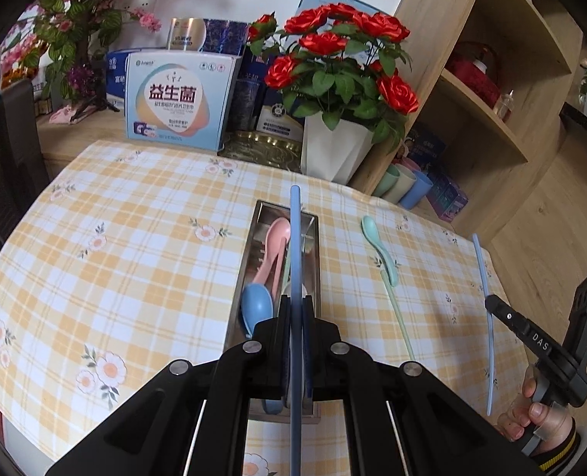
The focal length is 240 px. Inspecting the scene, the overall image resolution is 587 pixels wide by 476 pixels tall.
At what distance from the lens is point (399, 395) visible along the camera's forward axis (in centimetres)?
6.0

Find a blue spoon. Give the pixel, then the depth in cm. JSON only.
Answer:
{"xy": [256, 306], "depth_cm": 25.5}

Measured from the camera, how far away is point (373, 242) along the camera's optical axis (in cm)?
41.9

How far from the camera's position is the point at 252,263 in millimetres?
302

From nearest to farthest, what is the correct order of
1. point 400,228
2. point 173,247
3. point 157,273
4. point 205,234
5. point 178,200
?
point 157,273
point 173,247
point 205,234
point 178,200
point 400,228

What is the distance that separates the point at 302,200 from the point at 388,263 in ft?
0.652

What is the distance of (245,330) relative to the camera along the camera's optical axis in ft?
0.799

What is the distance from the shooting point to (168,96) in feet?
1.361

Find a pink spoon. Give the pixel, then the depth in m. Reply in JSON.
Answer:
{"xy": [275, 247], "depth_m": 0.334}

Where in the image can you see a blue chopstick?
[295, 254]

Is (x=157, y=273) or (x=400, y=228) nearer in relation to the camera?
(x=157, y=273)

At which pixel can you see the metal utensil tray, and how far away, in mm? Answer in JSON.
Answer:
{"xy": [315, 231], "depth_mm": 339}

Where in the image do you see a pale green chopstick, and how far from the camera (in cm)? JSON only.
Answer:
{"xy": [399, 319], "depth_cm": 32.3}

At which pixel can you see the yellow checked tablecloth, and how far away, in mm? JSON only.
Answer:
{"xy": [143, 235], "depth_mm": 286}

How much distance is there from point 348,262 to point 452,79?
0.413 metres

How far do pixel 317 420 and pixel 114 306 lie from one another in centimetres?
25.0

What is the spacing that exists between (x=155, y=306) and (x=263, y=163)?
0.419 m

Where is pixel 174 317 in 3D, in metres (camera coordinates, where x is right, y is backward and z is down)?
(-0.134, -0.232, 0.089)

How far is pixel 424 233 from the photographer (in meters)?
0.533

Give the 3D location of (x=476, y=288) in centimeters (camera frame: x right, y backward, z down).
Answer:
(46.8, -46.3, 12.7)

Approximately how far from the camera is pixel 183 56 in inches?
13.87

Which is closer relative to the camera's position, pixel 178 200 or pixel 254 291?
pixel 254 291

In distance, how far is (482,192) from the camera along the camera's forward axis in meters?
0.568
